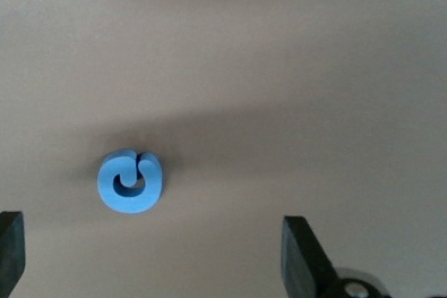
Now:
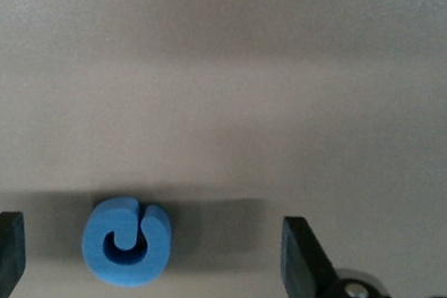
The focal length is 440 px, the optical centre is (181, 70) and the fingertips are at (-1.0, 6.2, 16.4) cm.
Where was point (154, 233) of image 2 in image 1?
[149, 172]
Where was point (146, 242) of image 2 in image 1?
[144, 179]
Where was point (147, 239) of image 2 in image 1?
[144, 177]
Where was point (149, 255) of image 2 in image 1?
[148, 188]
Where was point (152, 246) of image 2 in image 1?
[148, 181]
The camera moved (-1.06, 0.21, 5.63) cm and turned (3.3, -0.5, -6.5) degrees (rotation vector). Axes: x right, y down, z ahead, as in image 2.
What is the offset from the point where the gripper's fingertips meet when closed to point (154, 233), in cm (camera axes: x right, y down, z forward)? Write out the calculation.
In image 1: (149, 172)
Lens distortion: small
Without the rotation = (149, 172) rotated by (-3.3, 0.5, 6.5) degrees = (139, 195)
Shift in y = 195 - 233 = -38 px
Pixels from centre = 195 - 70 = 125 px
Depth = (focal length * move down - pixels from centre * move ahead) / shift = (440 * 0.21 - 125 * 5.63) / (-38) = (92.4 - 703.75) / (-38) = -611.35 / (-38) = 16.1 cm
Right of the camera = (x - centre x) * depth / focal length = (154 - 181) * 16.1 / 440 = -1.0 cm
Down from the camera = (y - centre y) * depth / focal length = (233 - 70) * 16.1 / 440 = 6.0 cm
From the fingertips = (right, down, depth) - fingertips = (-1.0, 6.0, 16.1) - (-1.0, 6.2, 16.4) = (0.0, -0.2, -0.3) cm
Between the fingers? yes
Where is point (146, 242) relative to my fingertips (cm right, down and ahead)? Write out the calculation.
In image 1: (144, 179)
Lens distortion: small
Without the rotation = (144, 179) rotated by (-3.3, 0.5, 6.5) degrees = (134, 201)
Shift in y = 201 - 242 = -41 px
Pixels from centre = 201 - 70 = 131 px
Depth = (focal length * move down - pixels from centre * move ahead) / shift = (440 * 0.21 - 131 * 5.63) / (-41) = (92.4 - 737.53) / (-41) = -645.13 / (-41) = 15.7 cm
Right of the camera = (x - centre x) * depth / focal length = (146 - 181) * 15.7 / 440 = -1.2 cm
Down from the camera = (y - centre y) * depth / focal length = (242 - 70) * 15.7 / 440 = 6.1 cm
From the fingertips = (right, down, depth) - fingertips = (-1.2, 6.1, 15.7) - (-1.0, 6.2, 16.4) = (-0.2, -0.1, -0.7) cm
Between the fingers? yes
